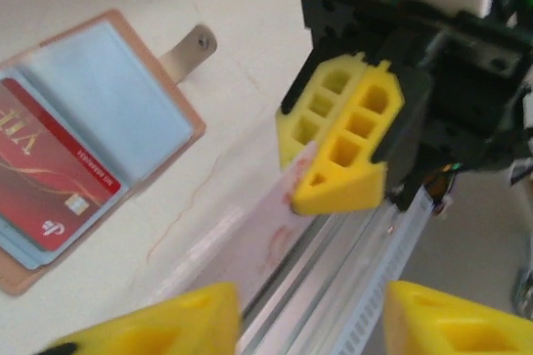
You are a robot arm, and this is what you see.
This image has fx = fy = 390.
If the red card at (46, 174) moves right, does it get farther from the gripper?
=> Nope.
In terms of the image's left and right, which way does the pale card at (267, 237) go to reach the red card at (46, 174)?
=> Left.
Which way, right or left, should the card holder at (139, 110) be shifted to be centred horizontally in the image?
=> Right.
Moving the pale card at (267, 237) so it sits at the card holder at (139, 110): farther from the camera, or closer to the camera?
=> Farther.
In the image, going from the pale card at (267, 237) to the card holder at (139, 110), is the direction up or down?
=> Up.
To get to the red card at (46, 174), which way along the depth axis does the pale card at (267, 237) move, closer to the camera or farther from it?
=> Farther.
